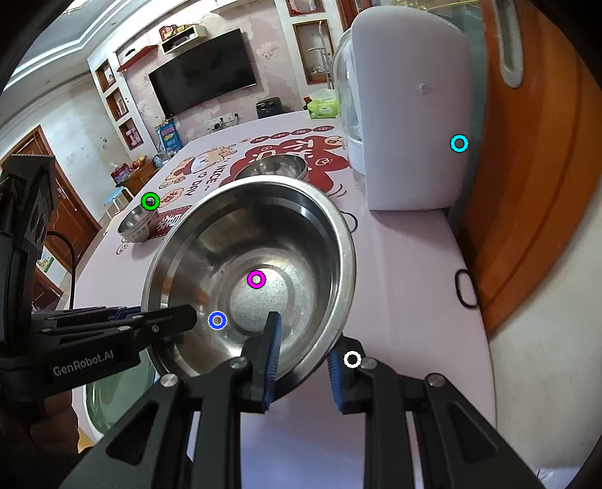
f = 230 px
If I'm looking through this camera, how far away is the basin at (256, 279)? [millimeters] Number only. 172
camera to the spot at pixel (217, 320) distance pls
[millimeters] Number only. 165
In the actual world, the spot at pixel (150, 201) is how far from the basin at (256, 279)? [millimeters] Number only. 426
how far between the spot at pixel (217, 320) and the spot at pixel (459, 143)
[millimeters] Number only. 312
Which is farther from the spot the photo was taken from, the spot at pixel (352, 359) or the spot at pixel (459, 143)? spot at pixel (459, 143)
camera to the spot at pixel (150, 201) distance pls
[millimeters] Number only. 427
